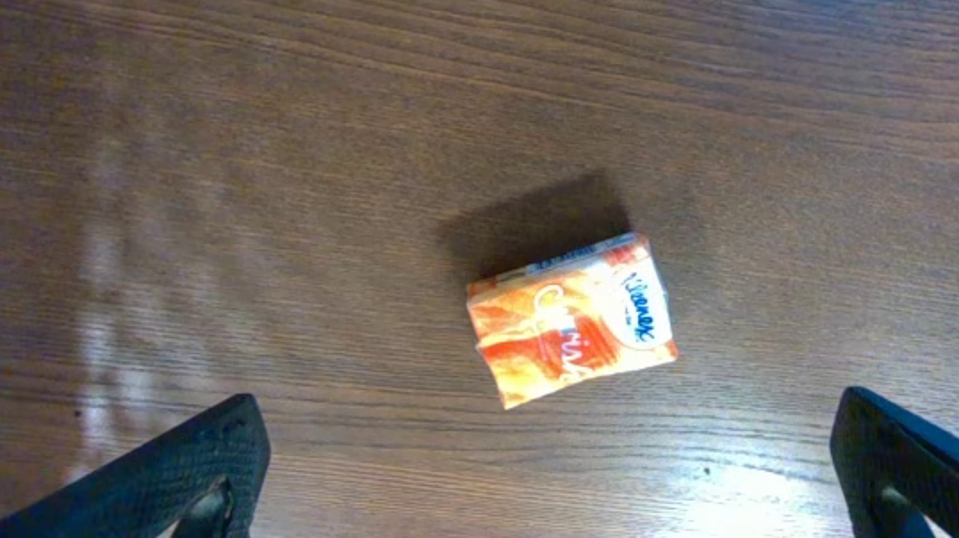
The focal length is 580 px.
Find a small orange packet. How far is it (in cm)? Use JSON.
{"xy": [571, 317], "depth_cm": 22.7}
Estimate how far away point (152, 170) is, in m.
0.236
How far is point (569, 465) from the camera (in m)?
0.273
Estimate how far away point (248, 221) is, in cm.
24.3
